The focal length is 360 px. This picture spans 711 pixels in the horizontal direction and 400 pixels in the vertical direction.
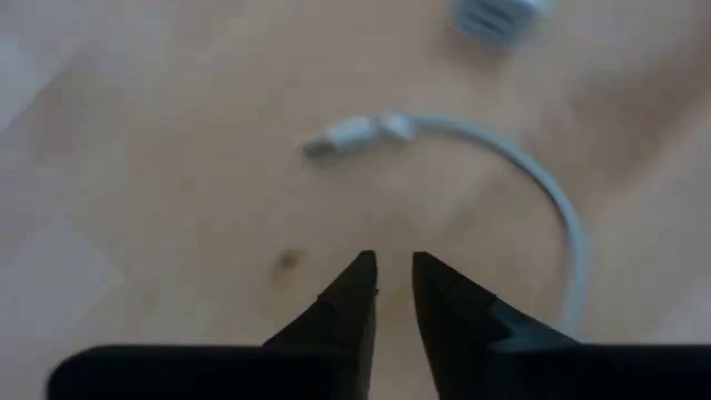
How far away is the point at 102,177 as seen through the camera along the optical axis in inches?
6.47

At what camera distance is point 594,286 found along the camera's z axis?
6.02 inches

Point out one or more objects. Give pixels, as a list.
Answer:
- cable [566,210]

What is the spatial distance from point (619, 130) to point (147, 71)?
0.216 meters

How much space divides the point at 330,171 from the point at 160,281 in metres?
0.091

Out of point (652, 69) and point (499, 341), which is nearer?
point (499, 341)

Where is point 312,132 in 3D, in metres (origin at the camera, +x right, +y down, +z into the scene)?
(-0.020, -0.032, 0.162)

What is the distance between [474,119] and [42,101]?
7.91 inches

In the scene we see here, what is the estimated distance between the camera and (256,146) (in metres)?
0.162

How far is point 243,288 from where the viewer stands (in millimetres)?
158

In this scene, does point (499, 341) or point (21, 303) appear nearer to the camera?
point (499, 341)

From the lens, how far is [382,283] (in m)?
0.156

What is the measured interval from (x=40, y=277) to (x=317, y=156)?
0.138 m

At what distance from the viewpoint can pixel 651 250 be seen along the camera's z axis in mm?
153

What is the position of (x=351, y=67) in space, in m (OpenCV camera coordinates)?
(-0.003, -0.062, 0.163)

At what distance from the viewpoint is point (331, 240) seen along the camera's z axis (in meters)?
0.158

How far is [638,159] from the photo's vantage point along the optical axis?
155mm

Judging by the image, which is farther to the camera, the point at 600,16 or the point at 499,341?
the point at 600,16
